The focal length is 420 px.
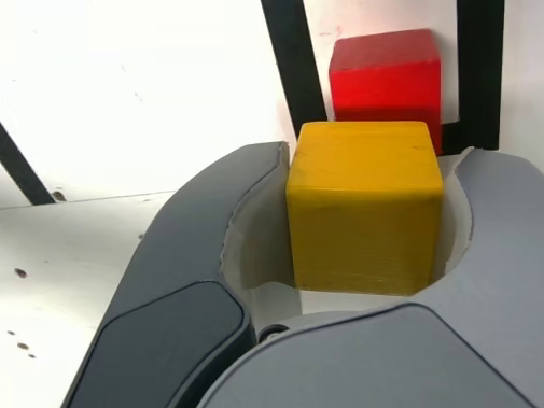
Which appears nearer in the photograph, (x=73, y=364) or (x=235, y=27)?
(x=235, y=27)

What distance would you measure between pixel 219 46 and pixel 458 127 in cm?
12.0

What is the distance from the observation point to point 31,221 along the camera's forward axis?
0.298 m

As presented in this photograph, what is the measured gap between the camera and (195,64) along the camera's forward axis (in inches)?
7.94

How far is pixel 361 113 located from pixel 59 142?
183 millimetres

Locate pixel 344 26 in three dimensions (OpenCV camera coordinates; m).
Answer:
(0.031, -0.077, 0.177)

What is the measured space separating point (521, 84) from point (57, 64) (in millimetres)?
224

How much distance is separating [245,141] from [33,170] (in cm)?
14.2

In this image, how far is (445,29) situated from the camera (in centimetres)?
17.0

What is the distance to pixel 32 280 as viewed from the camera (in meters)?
0.343

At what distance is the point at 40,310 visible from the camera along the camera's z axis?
0.368 meters

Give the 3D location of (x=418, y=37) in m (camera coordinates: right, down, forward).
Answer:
(0.059, -0.068, 0.164)

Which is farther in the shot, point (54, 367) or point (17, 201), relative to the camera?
point (54, 367)

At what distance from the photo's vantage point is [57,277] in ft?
1.093

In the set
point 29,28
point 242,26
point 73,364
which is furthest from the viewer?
point 73,364

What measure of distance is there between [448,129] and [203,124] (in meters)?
0.124

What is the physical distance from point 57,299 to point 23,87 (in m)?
0.192

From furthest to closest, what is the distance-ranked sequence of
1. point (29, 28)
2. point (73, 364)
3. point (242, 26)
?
point (73, 364), point (29, 28), point (242, 26)

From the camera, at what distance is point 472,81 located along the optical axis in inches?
7.13

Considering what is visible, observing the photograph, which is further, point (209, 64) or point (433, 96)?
point (209, 64)

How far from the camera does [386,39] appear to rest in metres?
0.169

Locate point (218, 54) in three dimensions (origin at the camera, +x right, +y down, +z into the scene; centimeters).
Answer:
(-2.5, -7.1, 19.6)

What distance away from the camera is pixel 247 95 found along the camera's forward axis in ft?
0.678
